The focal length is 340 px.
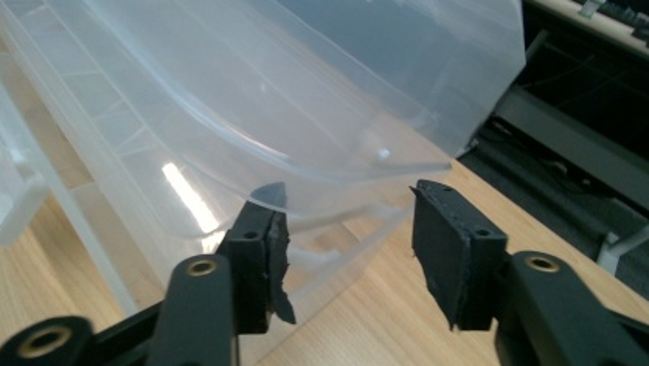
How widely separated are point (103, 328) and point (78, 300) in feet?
0.084

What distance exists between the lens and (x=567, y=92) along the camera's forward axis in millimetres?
1551

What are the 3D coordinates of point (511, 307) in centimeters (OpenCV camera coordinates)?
(3.7, 2.5, 6.7)

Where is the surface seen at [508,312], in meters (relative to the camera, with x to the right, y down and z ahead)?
(0.037, 0.026, 0.068)

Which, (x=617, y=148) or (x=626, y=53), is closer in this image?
(x=626, y=53)

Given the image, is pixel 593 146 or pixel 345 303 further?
pixel 593 146

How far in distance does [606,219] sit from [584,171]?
424 millimetres

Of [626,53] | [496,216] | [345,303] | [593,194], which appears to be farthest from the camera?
[593,194]

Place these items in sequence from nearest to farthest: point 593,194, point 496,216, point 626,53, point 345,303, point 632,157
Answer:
point 345,303, point 496,216, point 626,53, point 632,157, point 593,194

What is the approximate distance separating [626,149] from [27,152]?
5.664 ft

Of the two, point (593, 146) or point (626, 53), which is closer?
point (626, 53)

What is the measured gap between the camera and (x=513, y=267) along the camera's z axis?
0.218ft

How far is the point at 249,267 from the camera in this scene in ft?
0.246

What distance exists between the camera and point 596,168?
134.9cm

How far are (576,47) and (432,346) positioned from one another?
93.6 centimetres

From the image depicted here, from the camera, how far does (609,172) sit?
1327 millimetres

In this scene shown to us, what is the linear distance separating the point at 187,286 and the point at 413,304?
0.801 feet

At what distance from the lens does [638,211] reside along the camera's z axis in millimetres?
1653

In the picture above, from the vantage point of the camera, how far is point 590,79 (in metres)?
1.484

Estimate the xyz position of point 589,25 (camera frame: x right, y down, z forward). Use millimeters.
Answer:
(657, -391, 833)

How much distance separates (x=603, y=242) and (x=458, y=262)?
1.830 meters

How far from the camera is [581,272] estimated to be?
353mm

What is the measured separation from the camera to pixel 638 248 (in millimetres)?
1524
